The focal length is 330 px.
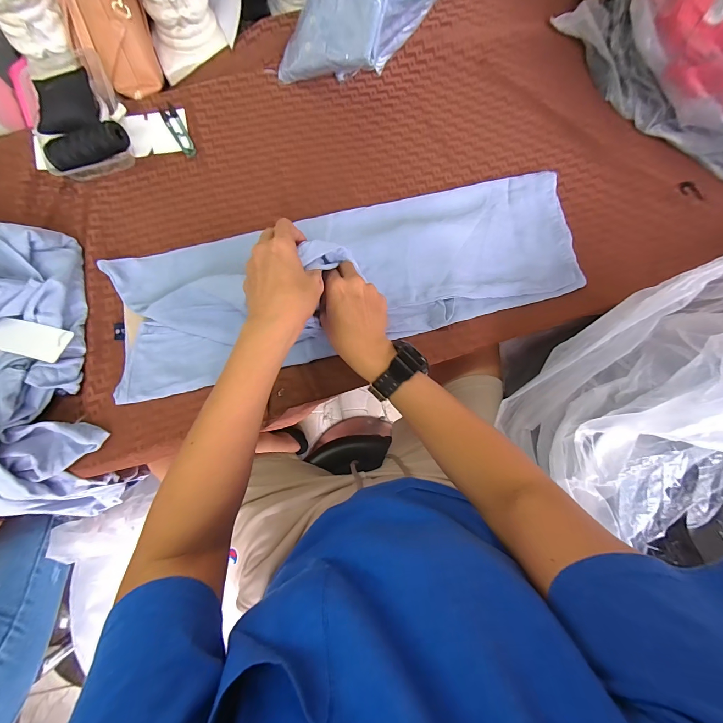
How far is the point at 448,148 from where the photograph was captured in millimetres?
529

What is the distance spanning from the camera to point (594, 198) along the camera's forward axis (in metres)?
0.517

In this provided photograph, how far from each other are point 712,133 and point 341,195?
0.520 m

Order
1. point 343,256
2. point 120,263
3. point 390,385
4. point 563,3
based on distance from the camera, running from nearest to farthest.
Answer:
point 390,385 → point 343,256 → point 120,263 → point 563,3

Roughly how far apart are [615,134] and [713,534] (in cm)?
55.8

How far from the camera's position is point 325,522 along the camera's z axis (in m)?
0.409

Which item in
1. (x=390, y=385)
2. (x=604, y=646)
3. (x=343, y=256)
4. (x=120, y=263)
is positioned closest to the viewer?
(x=604, y=646)

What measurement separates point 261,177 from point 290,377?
12.58 inches

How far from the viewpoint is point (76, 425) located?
16.85 inches

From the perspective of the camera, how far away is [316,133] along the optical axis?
1.739 feet

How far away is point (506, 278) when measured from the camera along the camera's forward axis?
1.588 feet

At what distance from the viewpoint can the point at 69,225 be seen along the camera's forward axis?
49.3cm

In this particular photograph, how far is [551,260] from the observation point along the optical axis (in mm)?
489

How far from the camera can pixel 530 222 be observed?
498 millimetres

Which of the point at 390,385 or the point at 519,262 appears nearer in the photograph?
the point at 390,385

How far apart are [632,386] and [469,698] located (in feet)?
1.241

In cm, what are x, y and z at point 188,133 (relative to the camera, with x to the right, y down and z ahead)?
(-27.5, -36.1, 52.2)

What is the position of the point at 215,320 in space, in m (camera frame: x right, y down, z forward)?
(-0.203, -0.057, 0.455)

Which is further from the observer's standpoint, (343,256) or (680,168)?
(680,168)

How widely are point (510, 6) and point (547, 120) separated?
0.197 m

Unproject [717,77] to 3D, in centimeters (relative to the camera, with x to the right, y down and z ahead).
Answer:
(42.6, -34.0, 39.4)

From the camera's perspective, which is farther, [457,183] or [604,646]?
[457,183]

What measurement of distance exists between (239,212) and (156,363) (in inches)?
9.99
